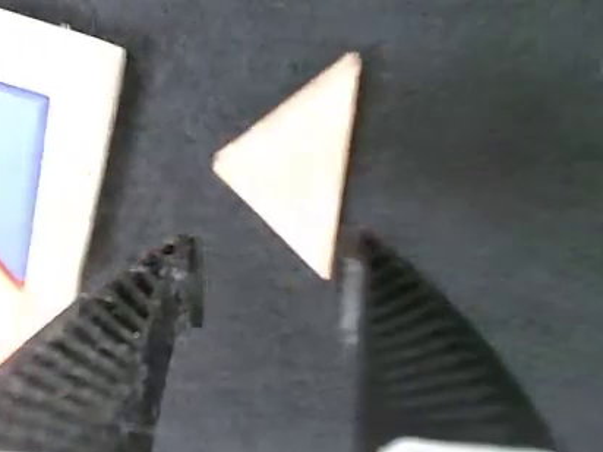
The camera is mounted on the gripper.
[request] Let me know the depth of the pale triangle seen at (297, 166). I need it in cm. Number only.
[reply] 14.1
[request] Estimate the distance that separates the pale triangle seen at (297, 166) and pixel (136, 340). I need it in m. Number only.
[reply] 0.056
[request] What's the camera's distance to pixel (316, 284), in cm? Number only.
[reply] 16.0
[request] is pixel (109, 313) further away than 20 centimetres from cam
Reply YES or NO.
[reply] NO
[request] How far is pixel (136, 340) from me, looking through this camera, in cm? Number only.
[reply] 10.1
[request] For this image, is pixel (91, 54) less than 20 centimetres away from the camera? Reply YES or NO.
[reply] YES
